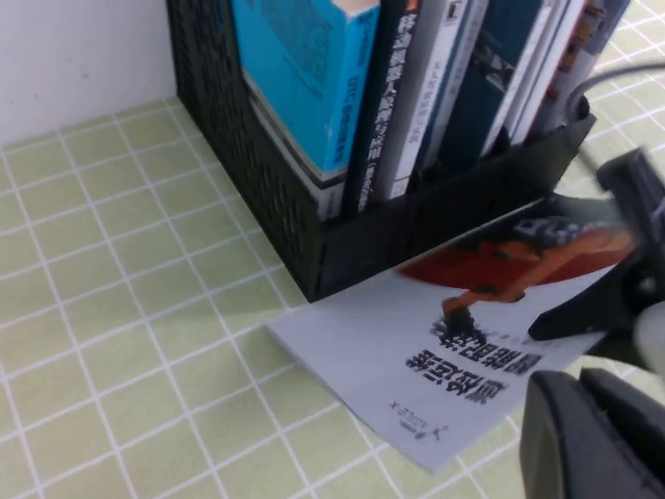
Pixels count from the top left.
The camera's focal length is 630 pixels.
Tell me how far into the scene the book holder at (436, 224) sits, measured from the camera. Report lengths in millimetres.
487

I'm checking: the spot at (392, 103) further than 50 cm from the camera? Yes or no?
no

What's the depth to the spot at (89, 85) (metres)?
0.552

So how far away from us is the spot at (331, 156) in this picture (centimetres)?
37.4

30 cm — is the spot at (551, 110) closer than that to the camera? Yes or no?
no

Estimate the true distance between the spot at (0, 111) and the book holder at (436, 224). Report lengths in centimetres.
36.8

